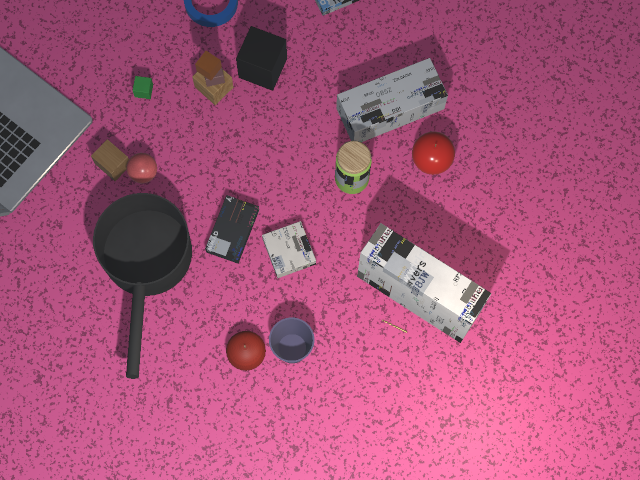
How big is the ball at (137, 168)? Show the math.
Real size ≈ 5.5 cm
Opposite edges: (126, 168), (156, 168)
Size in the image = 156 − 126 = 30 px
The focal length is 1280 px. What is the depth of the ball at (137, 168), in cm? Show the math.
Depth = focal length × real size ÷ size in the image = 1280 × 5.5 ÷ 30 = 234.7 cm
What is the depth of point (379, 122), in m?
2.355
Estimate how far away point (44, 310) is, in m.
2.329
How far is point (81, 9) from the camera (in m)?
2.490
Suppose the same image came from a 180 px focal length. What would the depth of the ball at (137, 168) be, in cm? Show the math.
Depth = focal length × real size ÷ size in the image = 180 × 5.5 ÷ 30 = 33.0 cm
